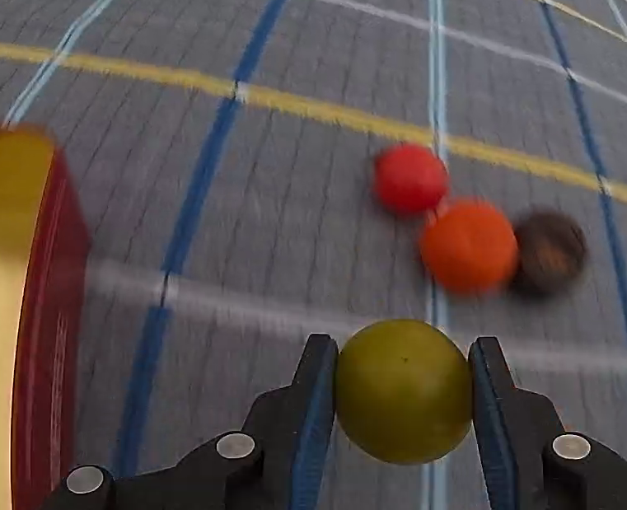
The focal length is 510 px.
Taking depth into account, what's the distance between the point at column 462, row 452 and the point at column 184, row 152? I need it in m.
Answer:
0.167
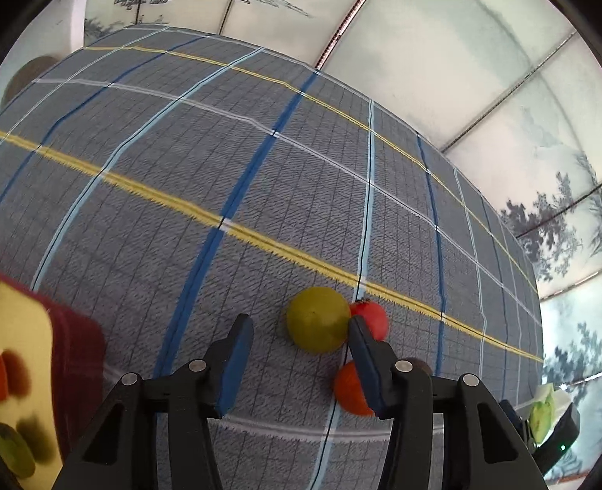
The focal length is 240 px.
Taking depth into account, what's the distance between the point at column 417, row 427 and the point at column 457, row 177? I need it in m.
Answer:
0.465
